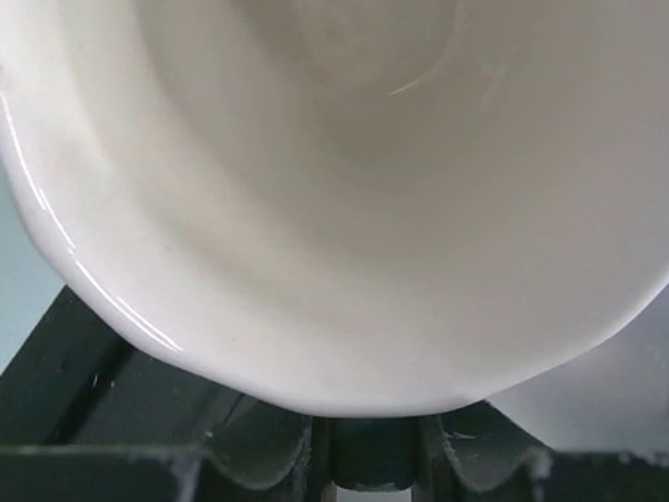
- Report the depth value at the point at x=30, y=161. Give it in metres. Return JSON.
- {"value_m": 0.070}
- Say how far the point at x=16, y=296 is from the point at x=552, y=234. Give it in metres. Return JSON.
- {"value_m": 0.257}
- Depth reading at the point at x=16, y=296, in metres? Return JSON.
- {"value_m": 0.280}
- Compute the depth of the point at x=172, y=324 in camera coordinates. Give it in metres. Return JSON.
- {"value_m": 0.078}
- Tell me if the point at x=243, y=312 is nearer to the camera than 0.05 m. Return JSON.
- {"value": false}
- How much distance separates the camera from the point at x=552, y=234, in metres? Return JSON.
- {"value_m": 0.089}
